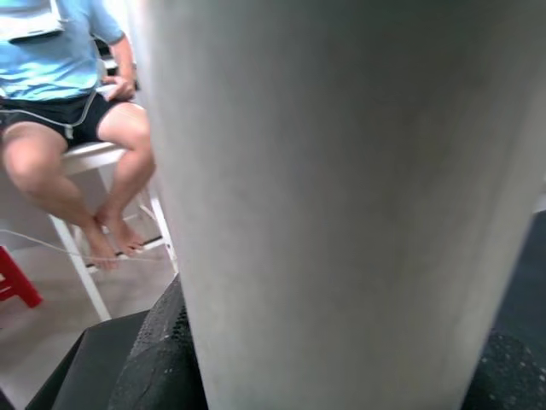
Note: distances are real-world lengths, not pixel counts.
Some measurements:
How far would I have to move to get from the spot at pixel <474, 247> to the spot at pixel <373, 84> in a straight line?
1.1 inches
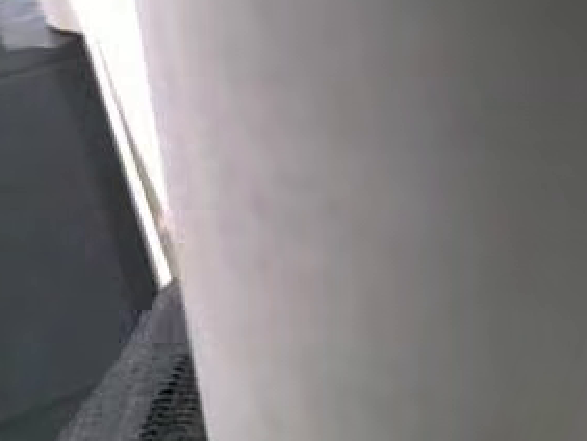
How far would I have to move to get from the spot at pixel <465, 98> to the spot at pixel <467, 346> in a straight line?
0.7 inches
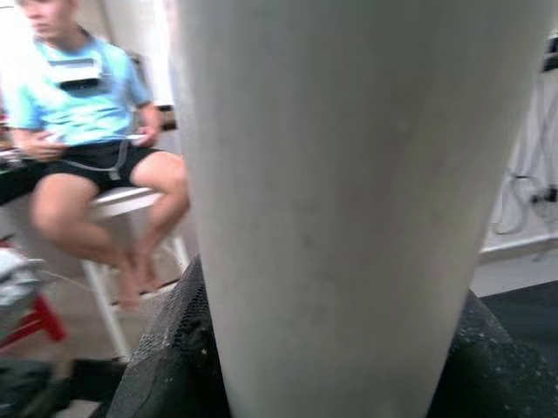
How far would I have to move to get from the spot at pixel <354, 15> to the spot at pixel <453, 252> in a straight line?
1.4 inches
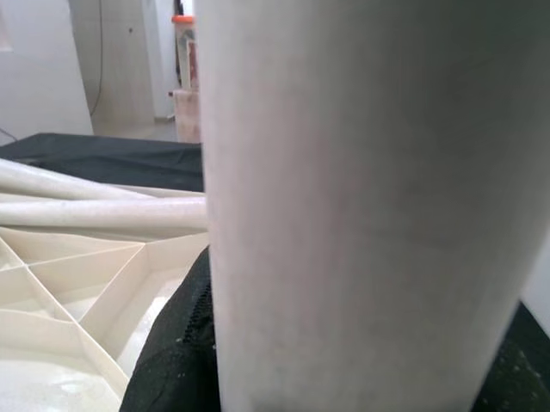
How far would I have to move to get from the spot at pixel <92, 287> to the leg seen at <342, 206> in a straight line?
11.4 inches
